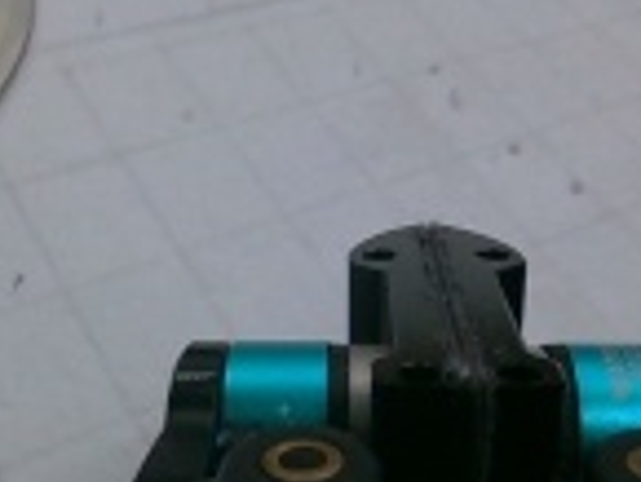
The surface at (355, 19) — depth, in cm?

About 20.9 cm.

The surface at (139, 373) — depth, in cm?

About 14.1 cm.

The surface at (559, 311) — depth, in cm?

About 16.4 cm.

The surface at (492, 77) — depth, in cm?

About 20.4 cm.

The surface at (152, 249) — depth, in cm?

About 15.6 cm.

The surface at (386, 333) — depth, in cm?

About 9.0 cm.

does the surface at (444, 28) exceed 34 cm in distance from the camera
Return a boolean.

False

